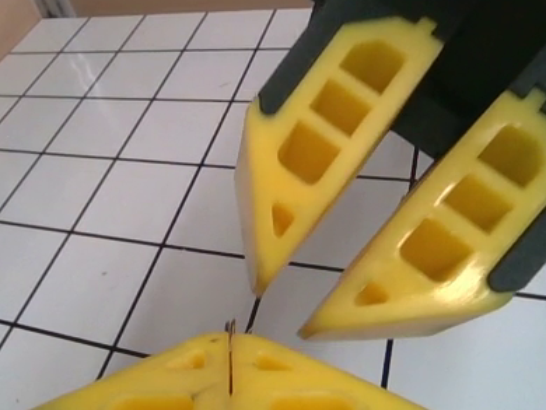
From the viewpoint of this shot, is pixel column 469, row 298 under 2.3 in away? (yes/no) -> no
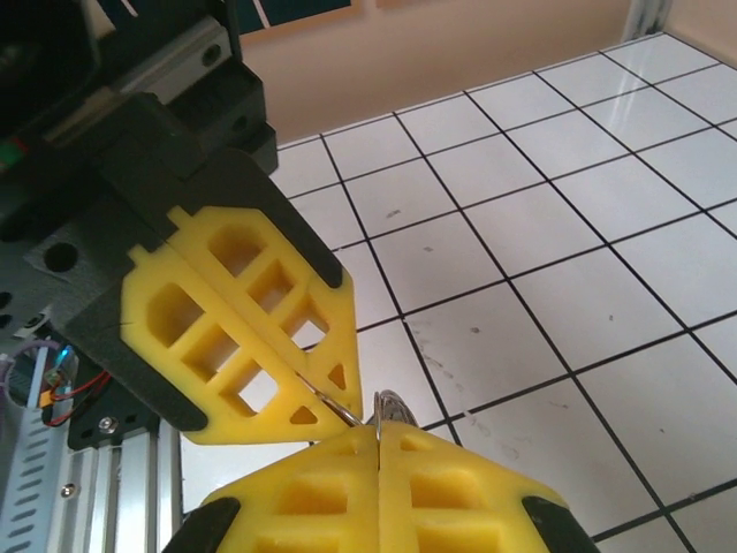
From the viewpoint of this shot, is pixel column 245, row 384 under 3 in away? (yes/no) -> no
